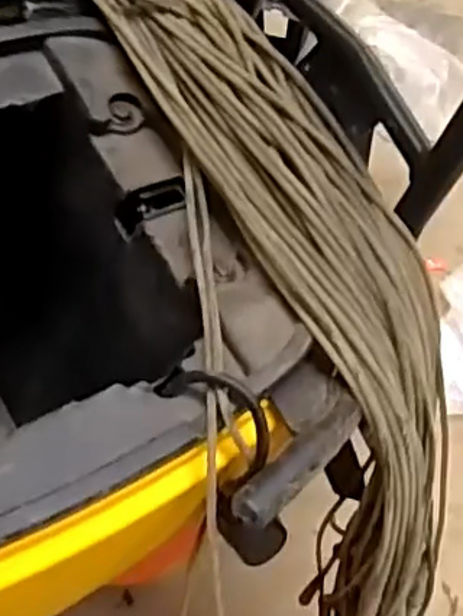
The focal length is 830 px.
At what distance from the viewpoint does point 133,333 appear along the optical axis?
1.561ft

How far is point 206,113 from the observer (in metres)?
0.437

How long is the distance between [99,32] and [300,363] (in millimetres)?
219

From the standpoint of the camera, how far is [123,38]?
0.455 metres

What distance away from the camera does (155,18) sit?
1.491 ft

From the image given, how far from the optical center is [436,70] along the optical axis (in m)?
1.133

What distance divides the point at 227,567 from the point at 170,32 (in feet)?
1.949

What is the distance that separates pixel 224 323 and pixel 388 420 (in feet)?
0.307

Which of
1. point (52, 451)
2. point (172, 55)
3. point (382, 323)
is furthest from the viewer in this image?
point (172, 55)

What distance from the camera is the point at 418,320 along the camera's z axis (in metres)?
0.429

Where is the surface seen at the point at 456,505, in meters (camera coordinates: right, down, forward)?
(0.267, 0.233, 0.994)

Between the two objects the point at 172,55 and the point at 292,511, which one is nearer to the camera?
the point at 172,55

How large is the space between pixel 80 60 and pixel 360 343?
220mm

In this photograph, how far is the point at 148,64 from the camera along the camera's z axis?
450 millimetres

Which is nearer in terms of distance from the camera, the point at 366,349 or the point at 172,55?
the point at 366,349

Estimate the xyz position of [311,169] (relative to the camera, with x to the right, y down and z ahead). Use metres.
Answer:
(0.041, -0.071, 0.425)

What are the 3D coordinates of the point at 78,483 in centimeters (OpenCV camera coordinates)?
(-6.4, 7.4, 36.3)

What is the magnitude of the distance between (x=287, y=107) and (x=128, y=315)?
0.146 metres

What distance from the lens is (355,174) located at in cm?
43.4

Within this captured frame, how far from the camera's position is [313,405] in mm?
412

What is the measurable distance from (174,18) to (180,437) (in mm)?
230

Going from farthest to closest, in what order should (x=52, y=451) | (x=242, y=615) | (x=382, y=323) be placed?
(x=242, y=615) → (x=382, y=323) → (x=52, y=451)

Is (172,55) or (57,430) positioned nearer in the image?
(57,430)
